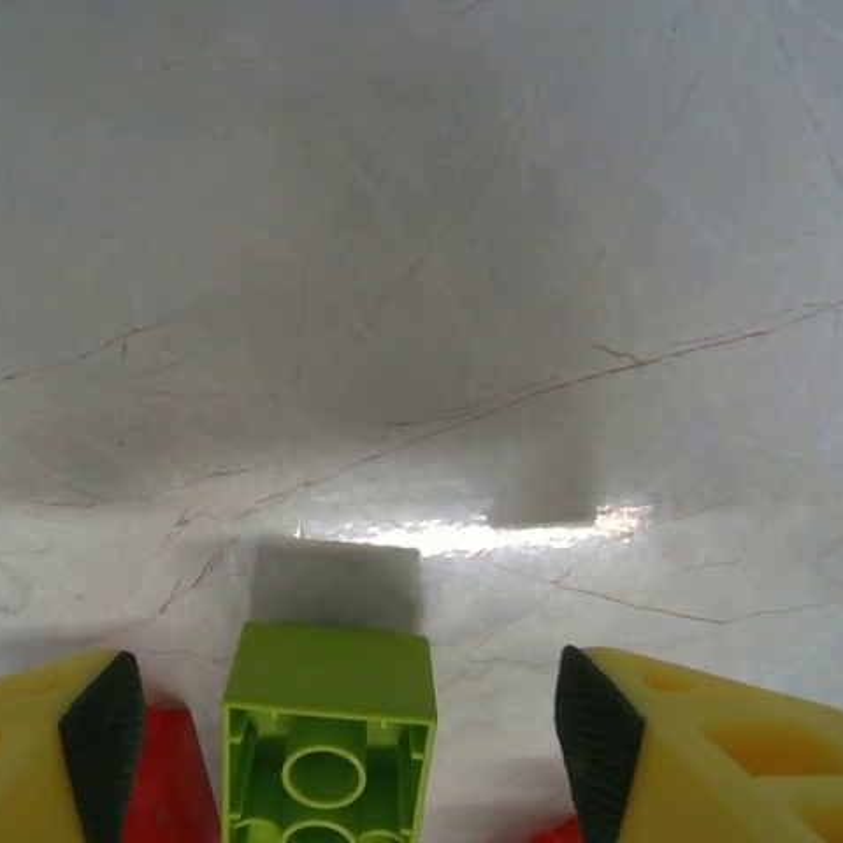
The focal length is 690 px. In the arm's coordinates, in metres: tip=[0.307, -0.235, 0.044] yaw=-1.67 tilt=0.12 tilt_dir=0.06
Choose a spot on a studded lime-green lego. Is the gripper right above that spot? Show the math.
Studded lime-green lego: at (329, 738)
Where the gripper would land: (350, 579)
Gap right in the picture ≈ -0.002 m
Gap up in the picture ≈ -0.015 m
Picture right, in the arm's axes = (cos(yaw), sin(yaw)) = (cos(-1.67), sin(-1.67)) = (-0.099, -0.995)
Picture up, in the arm's axes = (-sin(yaw), cos(yaw)) = (0.995, -0.099)
Move = gap right * picture right + gap up * picture up = -0.002 * (-0.099, -0.995) + (-0.015) * (0.995, -0.099) = (-0.015, 0.003) m
Target = tip + move = (0.307, -0.235) + (-0.015, 0.003) = (0.292, -0.232) m
Length of the move = sqrt((-0.015)^2 + 0.003^2) = 0.015 m
Lined up (within 0.02 m)? 0.015 < 0.02, so yes
